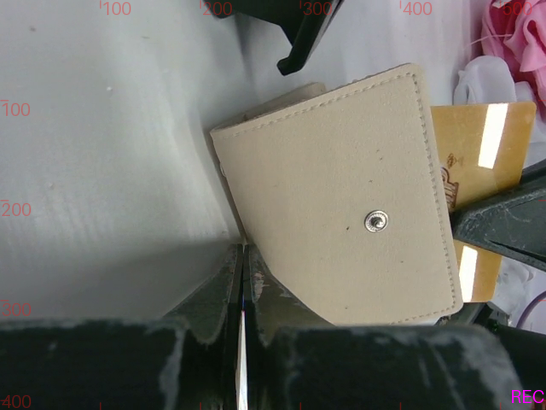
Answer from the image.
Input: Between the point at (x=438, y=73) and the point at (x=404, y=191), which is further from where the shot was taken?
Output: the point at (x=438, y=73)
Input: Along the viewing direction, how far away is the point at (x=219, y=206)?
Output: 14.5 centimeters
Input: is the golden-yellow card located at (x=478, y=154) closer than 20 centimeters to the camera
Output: yep
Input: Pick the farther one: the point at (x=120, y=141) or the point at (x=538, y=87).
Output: the point at (x=538, y=87)
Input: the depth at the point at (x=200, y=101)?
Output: 13.6 centimeters
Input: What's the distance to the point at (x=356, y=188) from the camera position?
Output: 13.4 centimeters
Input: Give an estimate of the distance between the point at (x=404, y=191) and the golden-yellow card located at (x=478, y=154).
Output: 3.0 centimeters
